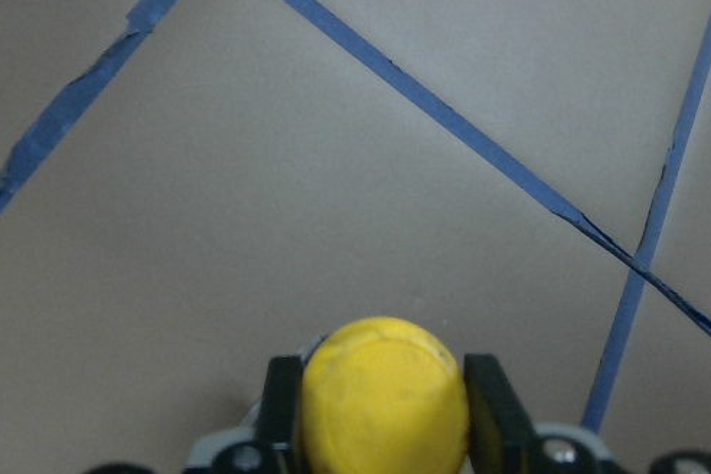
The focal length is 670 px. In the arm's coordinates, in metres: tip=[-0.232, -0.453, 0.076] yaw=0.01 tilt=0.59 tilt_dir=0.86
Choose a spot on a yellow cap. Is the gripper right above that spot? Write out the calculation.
Yellow cap: pixel (384, 415)
Where the gripper would land: (381, 396)
Offset right in the picture ~ -0.007 m
Offset up in the picture ~ -0.004 m
Picture right, in the arm's axes = (cos(yaw), sin(yaw)) = (cos(0.01), sin(0.01)) = (1.000, 0.010)
Picture up, in the arm's axes = (-sin(yaw), cos(yaw)) = (-0.010, 1.000)
Move = offset right * picture right + offset up * picture up = -0.007 * (1.000, 0.010) + (-0.004) * (-0.010, 1.000) = (-0.007, -0.004) m
Target = tip + move = (-0.232, -0.453) + (-0.007, -0.004) = (-0.239, -0.457) m
Length of the move = sqrt((-0.007)**2 + (-0.004)**2) = 0.008 m
Lined up (within 0.02 m)? 0.008 < 0.02, so yes
